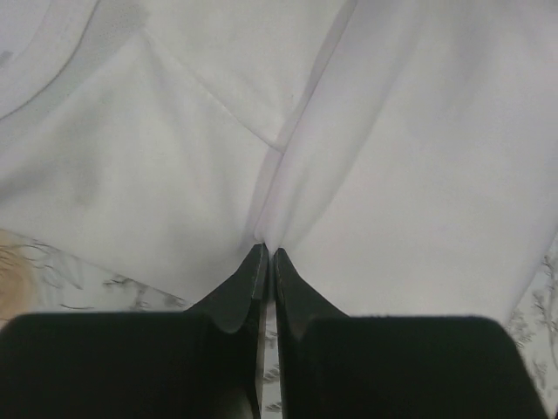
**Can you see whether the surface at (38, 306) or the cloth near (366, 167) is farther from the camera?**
My answer is the cloth near (366, 167).

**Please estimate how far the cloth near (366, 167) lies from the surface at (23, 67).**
Around 15.0 centimetres, point to point.

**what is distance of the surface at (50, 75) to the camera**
Roughly 13.1 centimetres.

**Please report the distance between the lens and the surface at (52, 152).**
13.3 centimetres.

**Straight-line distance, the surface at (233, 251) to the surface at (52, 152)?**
Best guess: 8.3 centimetres.

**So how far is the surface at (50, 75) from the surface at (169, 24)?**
roughly 5.1 centimetres

